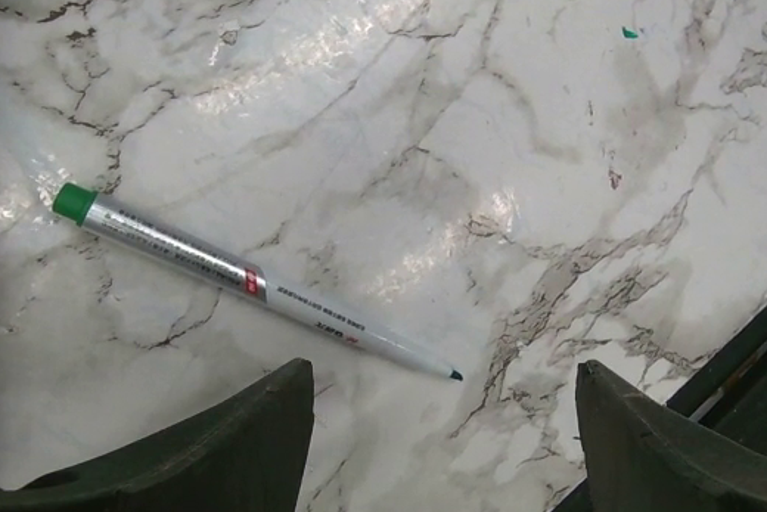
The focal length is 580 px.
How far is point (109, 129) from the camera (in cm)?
15.7
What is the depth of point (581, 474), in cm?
25.6
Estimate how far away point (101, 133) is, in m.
0.156
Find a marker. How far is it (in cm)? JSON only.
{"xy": [98, 213], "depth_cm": 15.2}
